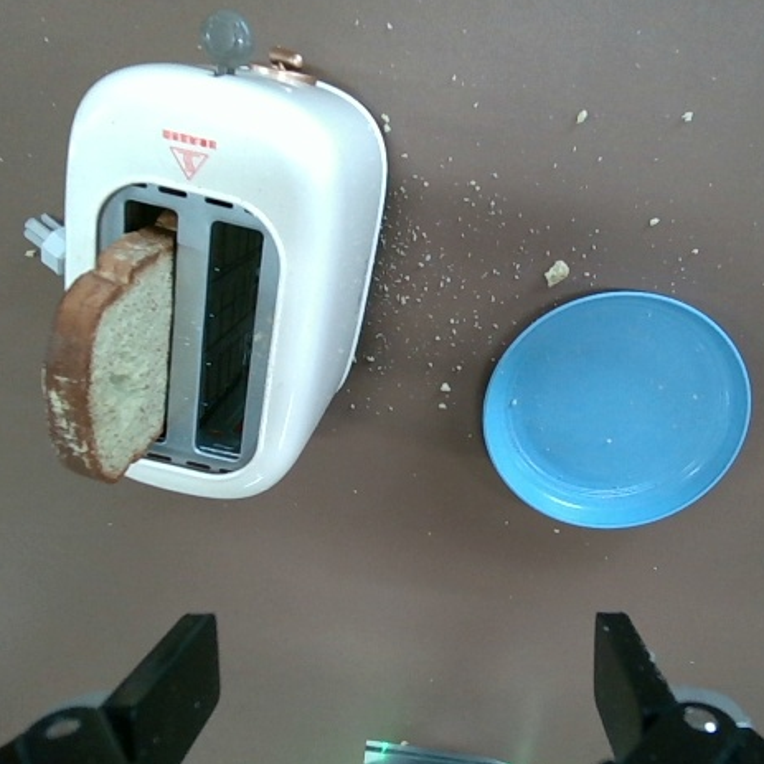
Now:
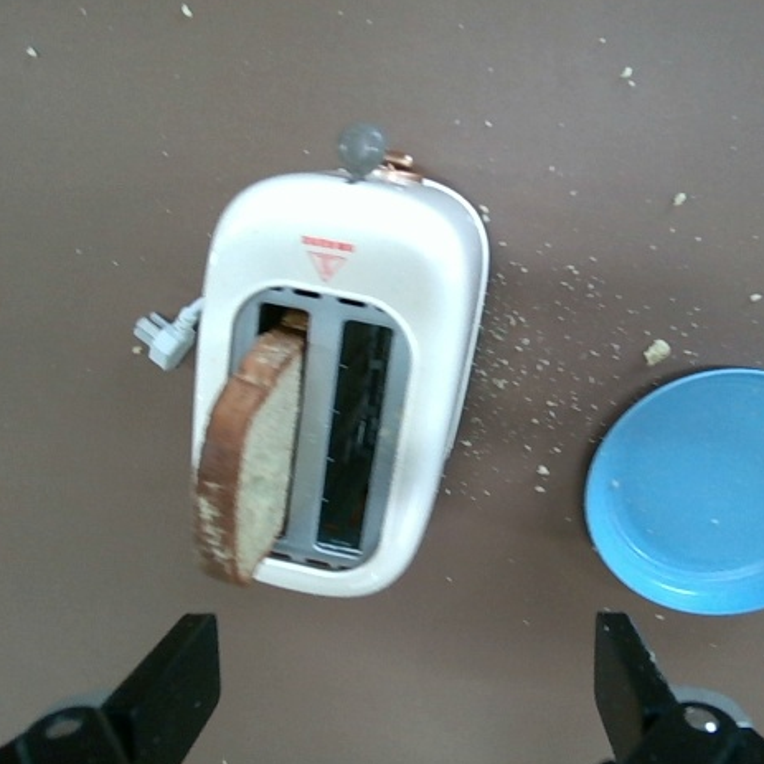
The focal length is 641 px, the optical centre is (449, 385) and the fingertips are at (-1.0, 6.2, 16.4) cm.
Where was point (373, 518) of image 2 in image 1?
[251, 423]
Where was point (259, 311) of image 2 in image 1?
[125, 208]
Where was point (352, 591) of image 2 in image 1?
[233, 493]
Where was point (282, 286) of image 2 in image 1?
[147, 182]
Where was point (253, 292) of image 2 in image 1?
[116, 188]
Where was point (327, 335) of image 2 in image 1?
[196, 236]
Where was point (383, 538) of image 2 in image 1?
[261, 442]
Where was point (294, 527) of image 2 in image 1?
[173, 429]
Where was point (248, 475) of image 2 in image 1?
[105, 371]
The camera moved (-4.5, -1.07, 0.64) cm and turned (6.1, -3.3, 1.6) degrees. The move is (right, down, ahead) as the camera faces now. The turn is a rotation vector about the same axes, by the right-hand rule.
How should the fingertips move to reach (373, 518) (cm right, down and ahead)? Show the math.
Same point in image 1: (251, 423)
Lens distortion: small
Corrected for the turn = (251, 423) rotated by (-6.1, 3.3, -1.6) degrees = (291, 496)
Shift in x = 291 - 373 = -82 px
Pixels from centre = 291 - 449 = -158 px
Depth = (focal length · move right - pixels from centre · move ahead) / shift = (641 · (-4.5) - (-158) · 0.64) / (-82) = (-2884.5 - (-101.12)) / (-82) = -2783.38 / (-82) = 33.9 cm
Right of the camera = (x - centre x) · depth / focal length = (373 - 449) · 33.9 / 641 = -4.0 cm
Down from the camera = (y - centre y) · depth / focal length = (518 - 385) · 33.9 / 641 = 7.0 cm
From the fingertips = (right, down, depth) - fingertips = (-4.0, 7.0, 33.9) - (-1.0, 6.2, 16.4) = (-3.0, 0.8, 17.5) cm
Between the fingers? no
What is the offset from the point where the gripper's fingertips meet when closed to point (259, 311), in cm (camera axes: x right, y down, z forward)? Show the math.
Same point in image 1: (125, 208)
Lens distortion: small
Corrected for the turn = (125, 208) rotated by (-6.1, 3.3, -1.6) degrees = (173, 291)
Shift in x = 173 - 259 = -86 px
Pixels from centre = 173 - 449 = -276 px
Depth = (focal length · move right - pixels from centre · move ahead) / shift = (641 · (-4.5) - (-276) · 0.64) / (-86) = (-2884.5 - (-176.64)) / (-86) = -2707.86 / (-86) = 31.5 cm
Right of the camera = (x - centre x) · depth / focal length = (259 - 449) · 31.5 / 641 = -9.3 cm
Down from the camera = (y - centre y) · depth / focal length = (311 - 385) · 31.5 / 641 = -3.6 cm
From the fingertips = (right, down, depth) - fingertips = (-9.3, -3.6, 31.5) - (-1.0, 6.2, 16.4) = (-8.3, -9.8, 15.1) cm
Between the fingers? no
